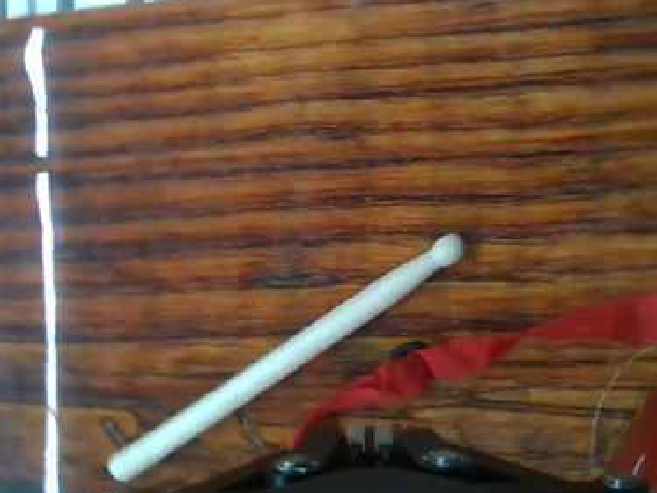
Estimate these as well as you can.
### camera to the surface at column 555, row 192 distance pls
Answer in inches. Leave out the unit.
15.3

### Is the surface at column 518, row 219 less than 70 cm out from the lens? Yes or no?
yes

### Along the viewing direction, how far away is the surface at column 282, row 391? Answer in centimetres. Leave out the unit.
42.9

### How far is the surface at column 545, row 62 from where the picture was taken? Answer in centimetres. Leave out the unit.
38.3

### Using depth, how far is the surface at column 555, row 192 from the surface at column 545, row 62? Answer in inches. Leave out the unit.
2.5

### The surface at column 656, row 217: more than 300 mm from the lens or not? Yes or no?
yes

